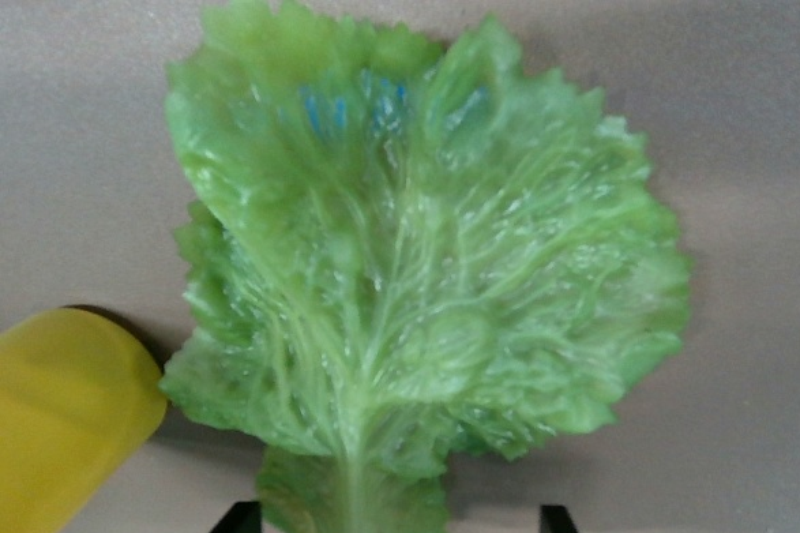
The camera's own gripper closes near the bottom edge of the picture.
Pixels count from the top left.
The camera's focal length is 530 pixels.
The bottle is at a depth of 13.0cm.
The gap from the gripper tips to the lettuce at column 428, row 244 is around 9.5cm.
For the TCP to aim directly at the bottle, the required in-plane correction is 7.8cm to the left and 4.5cm up.
